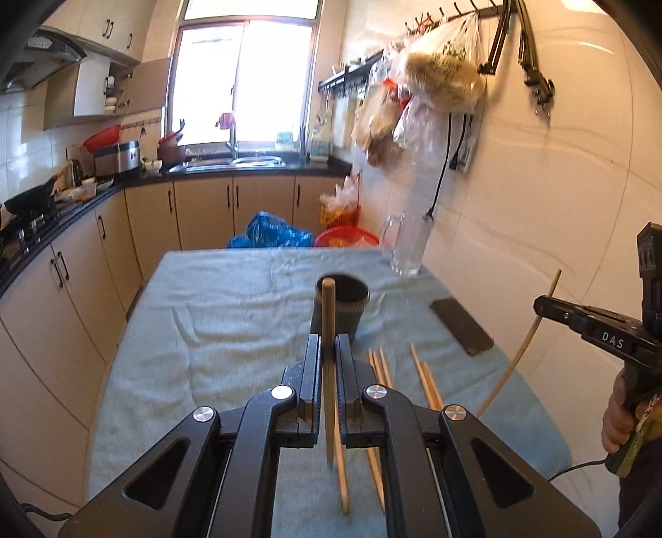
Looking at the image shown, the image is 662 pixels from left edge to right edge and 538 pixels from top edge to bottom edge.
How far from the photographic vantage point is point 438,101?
0.526 meters

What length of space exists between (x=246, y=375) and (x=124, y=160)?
1528mm

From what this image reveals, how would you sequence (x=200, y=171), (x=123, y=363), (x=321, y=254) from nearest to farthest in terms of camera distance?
(x=123, y=363) → (x=321, y=254) → (x=200, y=171)

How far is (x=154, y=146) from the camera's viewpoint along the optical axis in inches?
55.19

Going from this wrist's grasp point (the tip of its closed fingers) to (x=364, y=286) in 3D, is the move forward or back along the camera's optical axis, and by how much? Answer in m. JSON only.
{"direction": "forward", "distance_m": 0.254}

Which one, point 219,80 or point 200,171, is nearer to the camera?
point 200,171

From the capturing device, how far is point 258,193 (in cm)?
139.9

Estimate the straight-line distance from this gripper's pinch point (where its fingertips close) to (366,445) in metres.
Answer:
0.069

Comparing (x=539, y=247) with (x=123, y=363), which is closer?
(x=123, y=363)

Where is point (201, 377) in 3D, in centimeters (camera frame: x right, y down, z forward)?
(-18.1, 14.4, 30.7)

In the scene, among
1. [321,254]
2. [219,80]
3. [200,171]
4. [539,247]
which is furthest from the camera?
[219,80]

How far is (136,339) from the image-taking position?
33.0 cm

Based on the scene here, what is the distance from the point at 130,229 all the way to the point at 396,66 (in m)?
1.645

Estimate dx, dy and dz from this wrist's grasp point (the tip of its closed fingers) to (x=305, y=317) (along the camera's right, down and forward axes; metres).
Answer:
(-0.042, 0.040, 0.323)

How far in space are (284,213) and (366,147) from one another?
670mm

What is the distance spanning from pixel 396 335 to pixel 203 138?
6.511ft

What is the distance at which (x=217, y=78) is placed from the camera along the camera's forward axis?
4.496 feet

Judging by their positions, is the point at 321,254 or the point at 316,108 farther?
the point at 316,108

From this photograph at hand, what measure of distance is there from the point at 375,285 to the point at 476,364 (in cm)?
28.3

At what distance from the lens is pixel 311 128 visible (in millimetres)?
1674

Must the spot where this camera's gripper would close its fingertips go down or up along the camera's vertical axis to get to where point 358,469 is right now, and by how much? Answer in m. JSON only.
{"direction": "down", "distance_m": 0.189}

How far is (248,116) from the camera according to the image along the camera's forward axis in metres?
1.614

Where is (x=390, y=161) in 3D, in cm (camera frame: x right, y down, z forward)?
(27.3, -51.2, 103.1)

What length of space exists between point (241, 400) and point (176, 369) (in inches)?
4.42

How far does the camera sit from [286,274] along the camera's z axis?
56.4 cm

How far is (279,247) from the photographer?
2.765ft

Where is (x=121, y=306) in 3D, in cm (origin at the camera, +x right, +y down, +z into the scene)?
(-121.4, 17.5, 111.7)
